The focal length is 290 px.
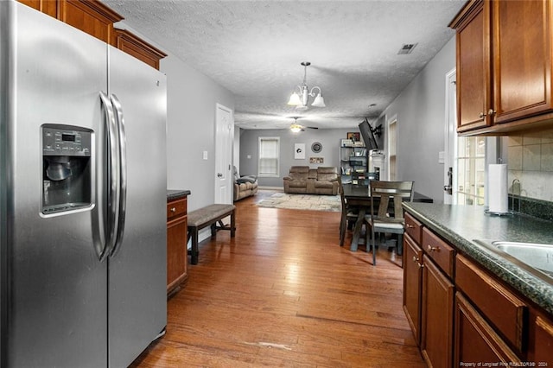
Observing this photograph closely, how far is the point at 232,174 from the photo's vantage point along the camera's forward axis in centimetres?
544

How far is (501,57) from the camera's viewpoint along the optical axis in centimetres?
142

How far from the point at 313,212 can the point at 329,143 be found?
5366 millimetres

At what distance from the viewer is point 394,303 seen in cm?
241

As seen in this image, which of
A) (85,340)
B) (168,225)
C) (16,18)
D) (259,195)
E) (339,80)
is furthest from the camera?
(259,195)

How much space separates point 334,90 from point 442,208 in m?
3.78

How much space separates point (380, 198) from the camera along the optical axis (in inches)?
140

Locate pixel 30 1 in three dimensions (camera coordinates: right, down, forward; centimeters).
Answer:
(-126, -94, 151)

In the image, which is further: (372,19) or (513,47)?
(372,19)

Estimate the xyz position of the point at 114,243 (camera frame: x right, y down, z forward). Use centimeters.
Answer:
(-75, 28, 137)

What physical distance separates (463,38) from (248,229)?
12.9 ft

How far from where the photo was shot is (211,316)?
2.18 m

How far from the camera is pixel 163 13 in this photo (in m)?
2.54

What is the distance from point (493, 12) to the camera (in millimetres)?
1480

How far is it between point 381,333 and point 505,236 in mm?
1121

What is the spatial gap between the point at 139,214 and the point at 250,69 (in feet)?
10.0

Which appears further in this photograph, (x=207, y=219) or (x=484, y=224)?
(x=207, y=219)

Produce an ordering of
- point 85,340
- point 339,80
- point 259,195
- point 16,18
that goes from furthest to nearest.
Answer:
point 259,195 > point 339,80 > point 85,340 > point 16,18

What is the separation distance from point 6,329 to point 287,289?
2.00 m

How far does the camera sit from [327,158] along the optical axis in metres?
11.6

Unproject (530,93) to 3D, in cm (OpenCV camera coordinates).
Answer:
(104, -37, 120)

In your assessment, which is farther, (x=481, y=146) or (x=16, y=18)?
(x=481, y=146)

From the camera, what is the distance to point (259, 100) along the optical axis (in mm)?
6230
